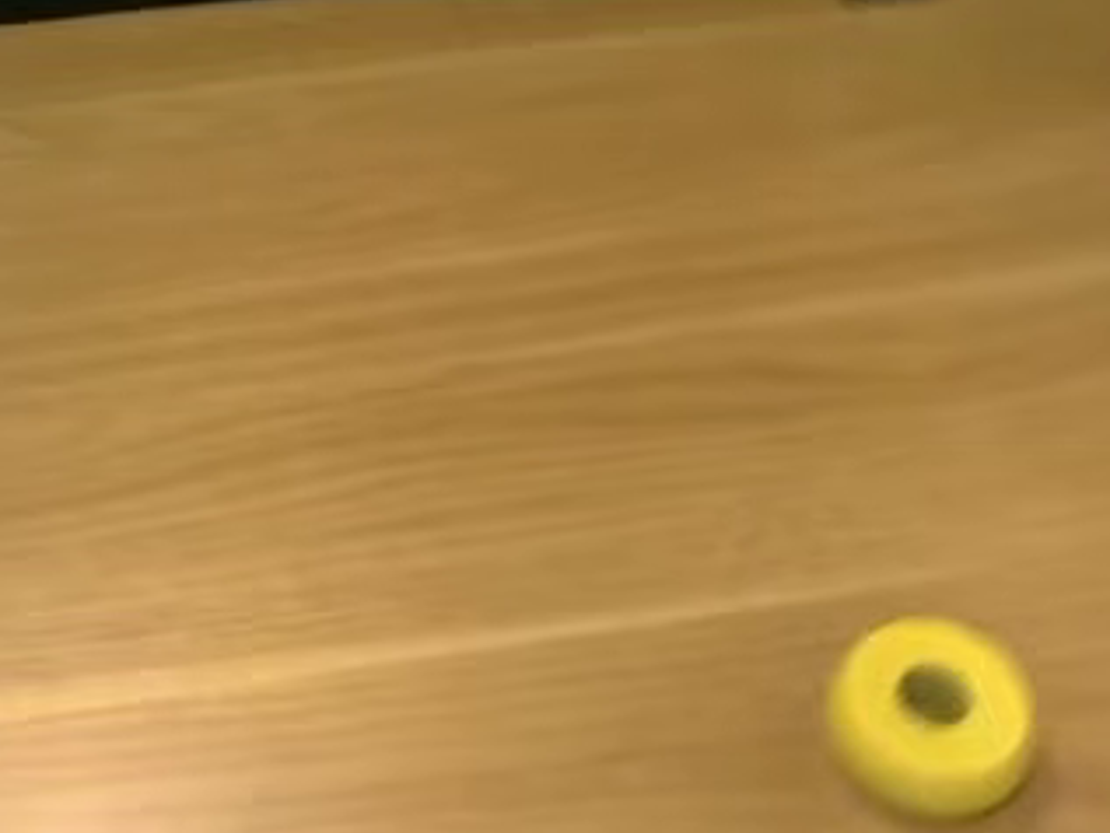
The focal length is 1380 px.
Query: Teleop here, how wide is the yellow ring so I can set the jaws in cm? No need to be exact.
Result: Approximately 5 cm.
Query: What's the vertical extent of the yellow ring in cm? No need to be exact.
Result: Approximately 2 cm.
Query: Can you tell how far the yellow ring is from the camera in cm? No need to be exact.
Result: Approximately 33 cm.
